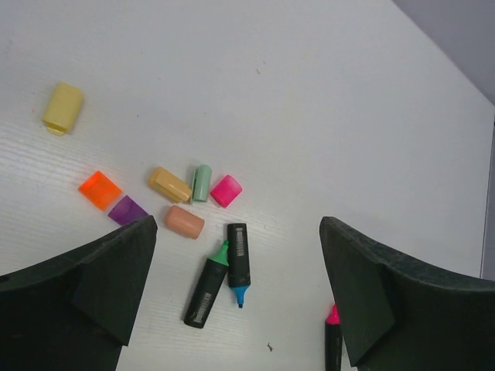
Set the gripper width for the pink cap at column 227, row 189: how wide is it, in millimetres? roughly 33 mm
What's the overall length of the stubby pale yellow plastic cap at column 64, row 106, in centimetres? roughly 4.6 cm
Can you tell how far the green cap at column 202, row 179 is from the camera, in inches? roughly 13.0 in
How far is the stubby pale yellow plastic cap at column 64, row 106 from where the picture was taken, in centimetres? roughly 27.0 cm
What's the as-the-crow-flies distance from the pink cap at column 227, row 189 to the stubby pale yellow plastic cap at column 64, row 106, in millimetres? roughly 179 mm
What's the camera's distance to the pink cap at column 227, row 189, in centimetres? roughly 35.1 cm
